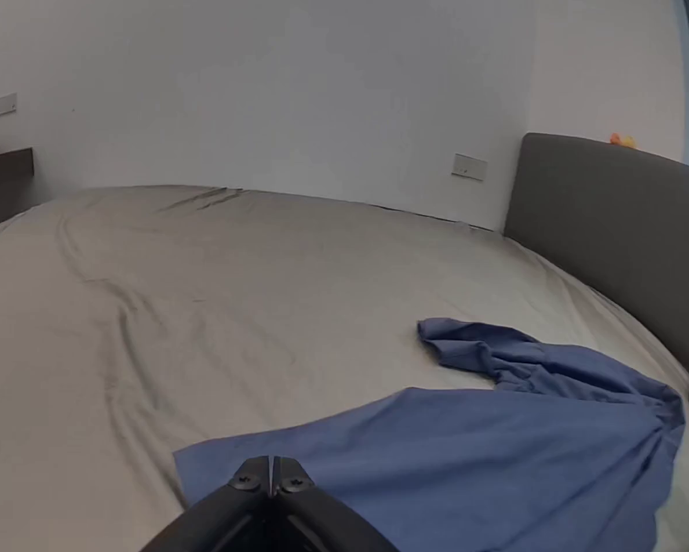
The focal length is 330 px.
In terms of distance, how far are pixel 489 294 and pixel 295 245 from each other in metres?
0.429

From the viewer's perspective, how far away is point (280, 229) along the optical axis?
0.817 meters

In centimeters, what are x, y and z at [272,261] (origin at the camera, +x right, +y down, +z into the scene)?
(-13.4, -2.9, 60.8)

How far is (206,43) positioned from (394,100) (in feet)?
2.503

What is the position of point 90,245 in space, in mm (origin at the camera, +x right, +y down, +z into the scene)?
(-522, -81, 549)

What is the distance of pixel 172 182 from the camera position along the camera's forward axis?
1.196 metres

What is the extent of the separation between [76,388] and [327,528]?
0.305 metres

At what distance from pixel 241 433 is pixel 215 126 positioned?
4.043 ft

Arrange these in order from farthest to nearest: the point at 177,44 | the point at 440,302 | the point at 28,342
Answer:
the point at 177,44, the point at 440,302, the point at 28,342

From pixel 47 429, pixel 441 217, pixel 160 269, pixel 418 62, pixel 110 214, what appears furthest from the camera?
pixel 441 217

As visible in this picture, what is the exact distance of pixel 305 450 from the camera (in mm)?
240

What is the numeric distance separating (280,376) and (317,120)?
114.7cm

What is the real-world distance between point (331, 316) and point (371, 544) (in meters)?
0.404

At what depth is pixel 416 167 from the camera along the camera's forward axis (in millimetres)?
1360

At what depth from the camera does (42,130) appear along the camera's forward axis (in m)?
0.948

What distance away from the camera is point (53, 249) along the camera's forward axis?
0.507 m

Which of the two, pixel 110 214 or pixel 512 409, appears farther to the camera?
pixel 110 214

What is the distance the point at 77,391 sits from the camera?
22.5 centimetres

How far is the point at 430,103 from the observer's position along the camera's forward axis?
4.144 ft

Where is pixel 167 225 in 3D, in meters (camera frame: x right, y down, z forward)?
(-0.429, -0.136, 0.728)

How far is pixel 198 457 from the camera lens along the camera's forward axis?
207mm

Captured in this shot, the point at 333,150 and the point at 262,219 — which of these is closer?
the point at 262,219

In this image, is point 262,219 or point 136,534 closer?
point 136,534
